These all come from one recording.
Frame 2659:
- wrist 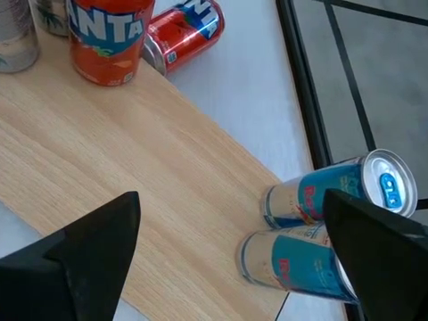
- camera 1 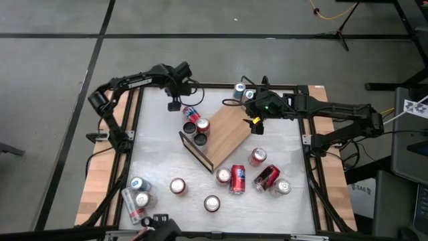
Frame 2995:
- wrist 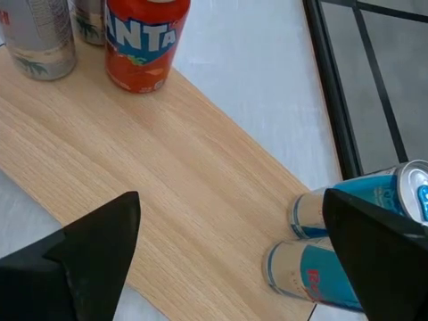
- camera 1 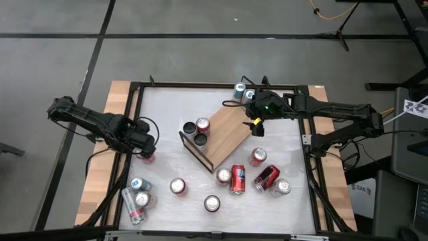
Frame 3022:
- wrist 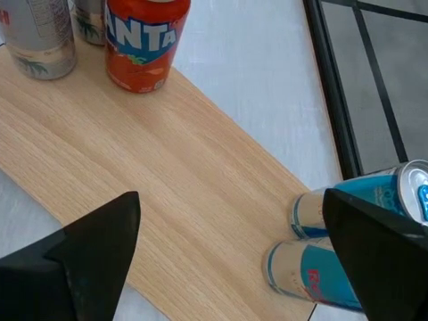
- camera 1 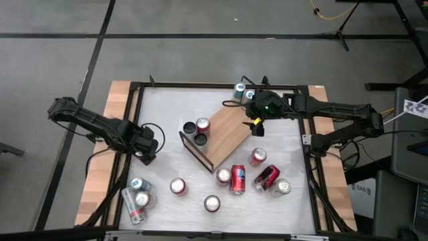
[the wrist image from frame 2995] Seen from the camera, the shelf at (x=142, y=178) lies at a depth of 284 millimeters.
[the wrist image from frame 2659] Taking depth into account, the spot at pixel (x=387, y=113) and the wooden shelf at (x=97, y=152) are 2077 millimeters apart.
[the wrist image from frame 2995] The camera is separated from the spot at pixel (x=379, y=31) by 1965 millimeters.
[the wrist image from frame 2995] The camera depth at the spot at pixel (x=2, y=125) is 255 millimeters.
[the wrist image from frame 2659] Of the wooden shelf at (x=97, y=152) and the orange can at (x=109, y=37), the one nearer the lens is the orange can.
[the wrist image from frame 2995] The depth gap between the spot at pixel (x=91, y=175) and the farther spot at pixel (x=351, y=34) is 1585 millimeters.
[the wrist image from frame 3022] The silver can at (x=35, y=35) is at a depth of 218 millimeters.
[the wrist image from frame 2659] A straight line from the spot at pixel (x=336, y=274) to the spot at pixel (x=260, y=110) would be 276 millimeters long.
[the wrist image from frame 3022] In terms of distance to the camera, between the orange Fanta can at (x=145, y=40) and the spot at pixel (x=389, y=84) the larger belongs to the spot at pixel (x=389, y=84).
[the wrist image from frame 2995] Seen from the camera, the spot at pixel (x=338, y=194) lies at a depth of 99 millimeters.
